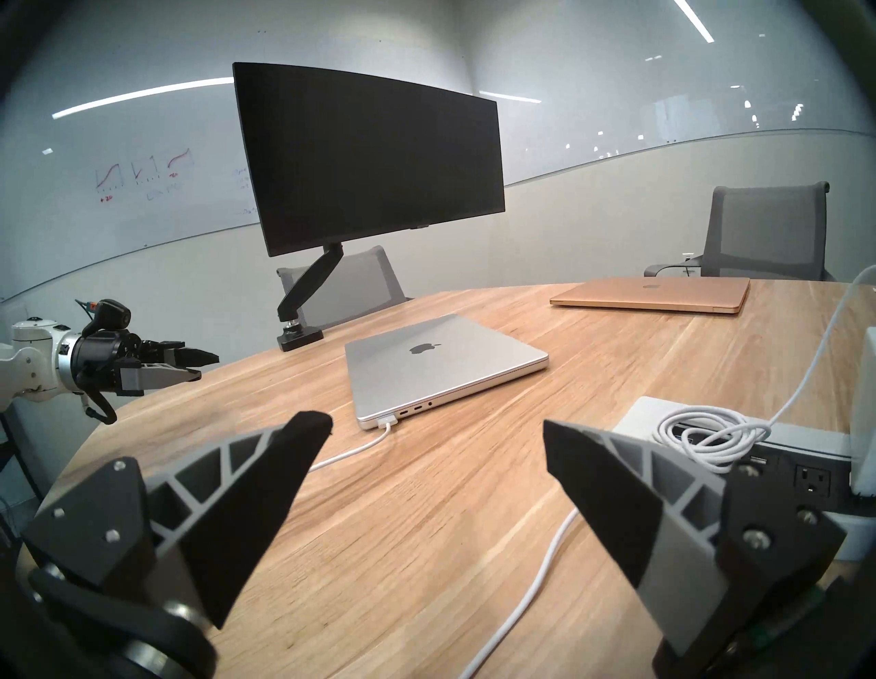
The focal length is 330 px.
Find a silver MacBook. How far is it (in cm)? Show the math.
Position in the image: (406, 371)
Endpoints: (351, 388), (513, 339)
Size in pixels = √((513 − 351)² + (388 − 339)²) = 169 px
Actual size ≈ 21.7 cm
Distance from the camera = focal length × actual size / size in pixels = 330 × 21.7 / 169 = 42.4 cm
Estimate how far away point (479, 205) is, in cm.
102.4
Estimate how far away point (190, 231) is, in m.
1.616
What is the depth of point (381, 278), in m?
1.411
